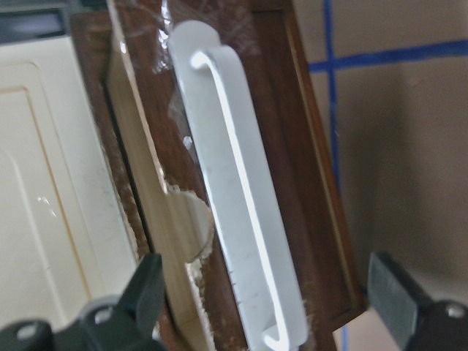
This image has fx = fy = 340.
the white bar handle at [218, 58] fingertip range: 9.4 cm.
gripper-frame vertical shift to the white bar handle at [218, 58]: Up by 9.0 cm.
